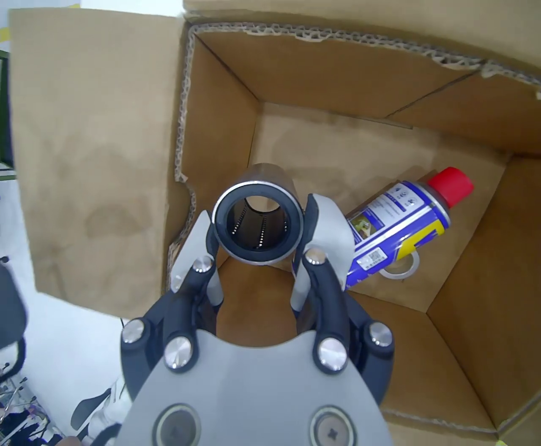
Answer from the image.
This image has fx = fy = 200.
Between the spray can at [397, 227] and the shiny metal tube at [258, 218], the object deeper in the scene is the spray can.
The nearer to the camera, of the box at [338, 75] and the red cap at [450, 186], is the box.
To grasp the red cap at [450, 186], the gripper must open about 3 cm.
